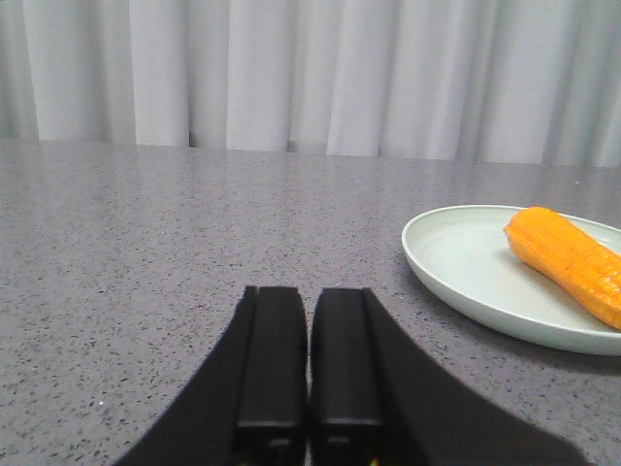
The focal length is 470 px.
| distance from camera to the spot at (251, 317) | 9.9 centimetres |
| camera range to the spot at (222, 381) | 7.8 centimetres |
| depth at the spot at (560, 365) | 25.8 centimetres |
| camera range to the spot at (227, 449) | 6.3 centimetres |
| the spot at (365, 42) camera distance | 66.0 centimetres |
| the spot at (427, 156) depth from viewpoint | 71.4 centimetres |
